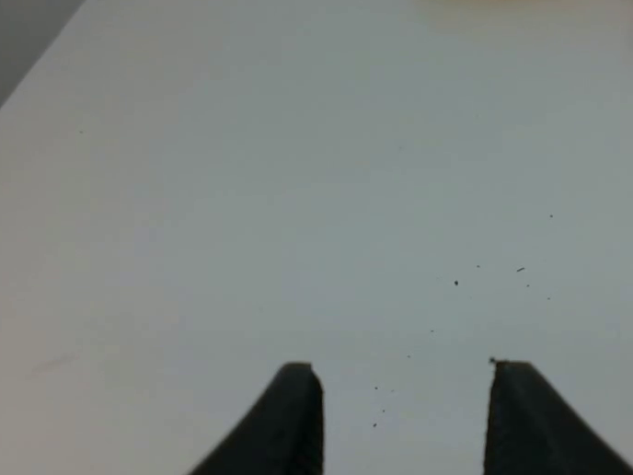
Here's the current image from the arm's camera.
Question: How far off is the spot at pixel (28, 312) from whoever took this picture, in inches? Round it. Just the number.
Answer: 13

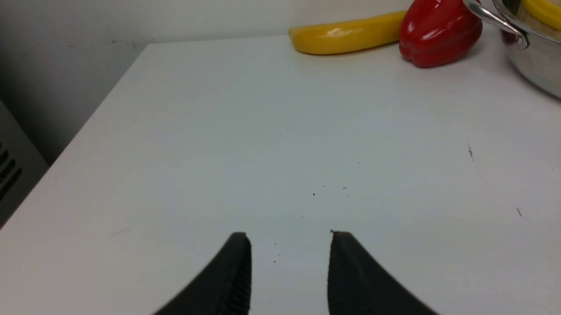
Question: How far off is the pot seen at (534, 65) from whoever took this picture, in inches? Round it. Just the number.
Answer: 14

